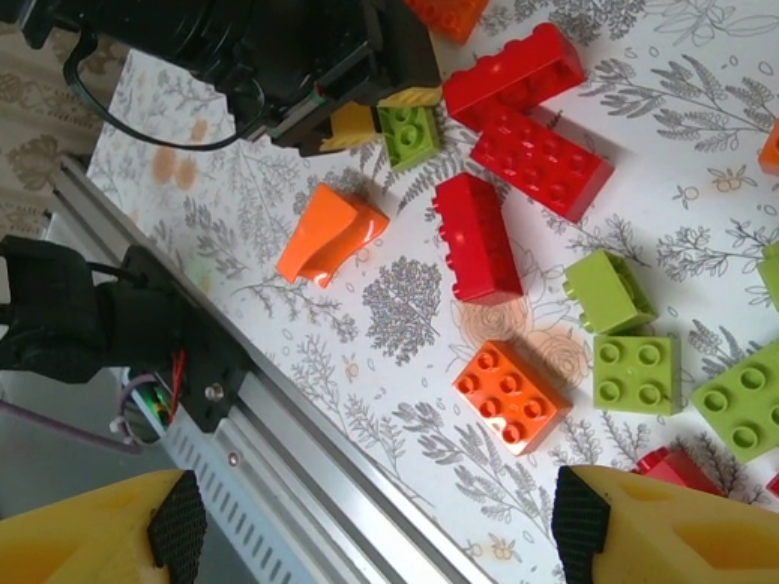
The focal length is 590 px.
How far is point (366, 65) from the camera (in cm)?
26.2
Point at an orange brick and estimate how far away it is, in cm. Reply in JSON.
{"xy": [509, 394], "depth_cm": 27.3}
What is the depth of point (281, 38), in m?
0.252
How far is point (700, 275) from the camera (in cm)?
24.9
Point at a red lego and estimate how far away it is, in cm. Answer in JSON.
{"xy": [473, 231], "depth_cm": 28.6}
